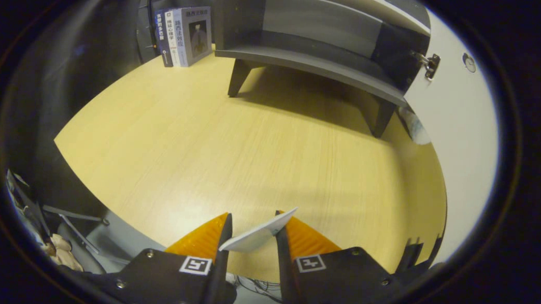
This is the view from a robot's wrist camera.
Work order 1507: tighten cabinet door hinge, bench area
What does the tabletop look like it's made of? It looks like light-coloured wood or a wood-effect laminate.
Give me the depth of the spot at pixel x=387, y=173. 0.255 m.
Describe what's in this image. A fisheye view of a gripper with orange fingers holding a thin white piece above a light wood-look table, with a few books and a dark open shelf unit with a white door at the back.
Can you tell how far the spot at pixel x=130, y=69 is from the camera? 0.545 m.
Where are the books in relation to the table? The books are standing on the table near its far left corner.
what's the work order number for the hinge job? Work order 1507
